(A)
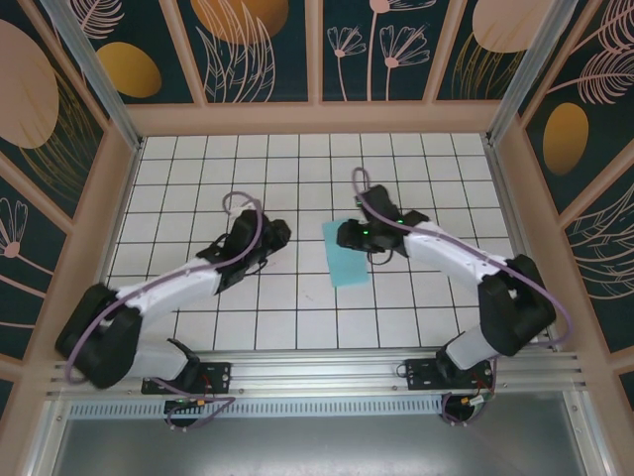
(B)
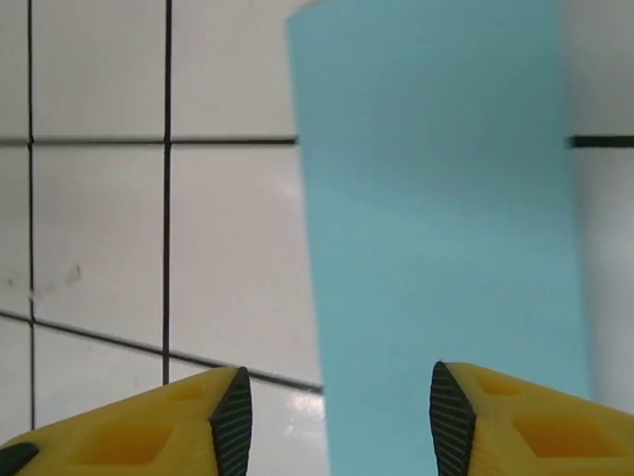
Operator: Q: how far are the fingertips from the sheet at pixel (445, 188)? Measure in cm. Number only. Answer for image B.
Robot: 10.1
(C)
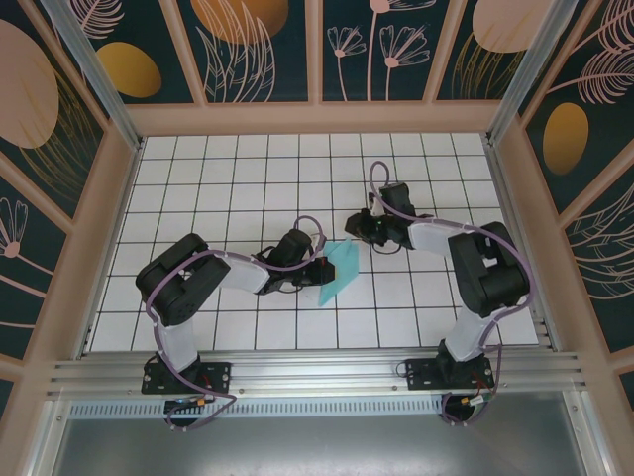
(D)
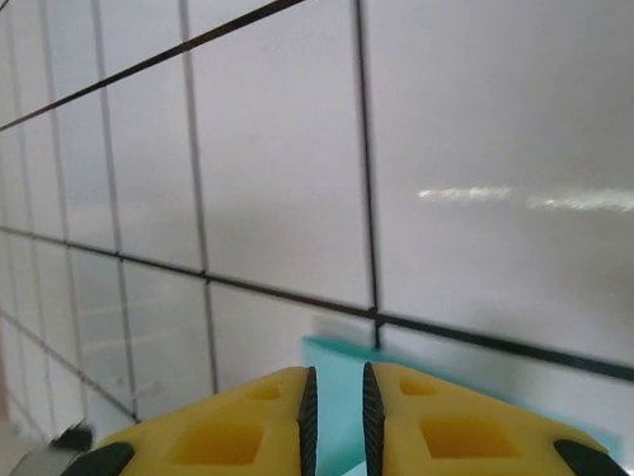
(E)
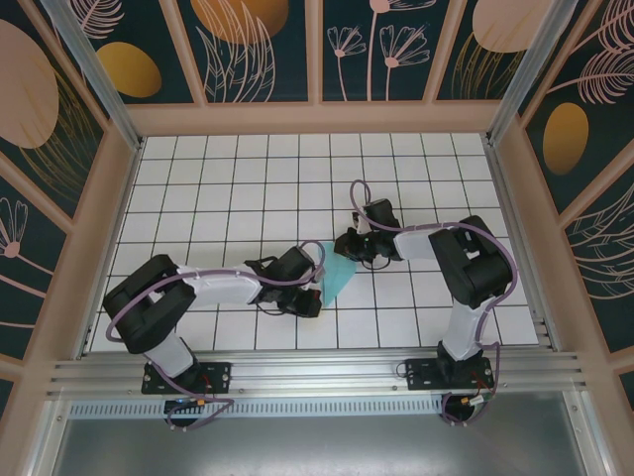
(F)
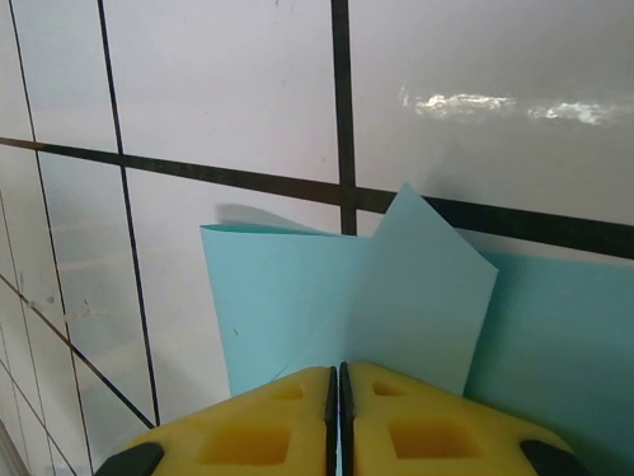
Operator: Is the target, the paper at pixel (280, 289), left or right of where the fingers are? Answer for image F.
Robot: left
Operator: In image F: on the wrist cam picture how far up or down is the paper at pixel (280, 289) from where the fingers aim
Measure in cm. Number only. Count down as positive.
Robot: -0.9
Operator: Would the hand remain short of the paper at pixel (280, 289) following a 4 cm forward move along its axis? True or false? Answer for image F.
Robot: false
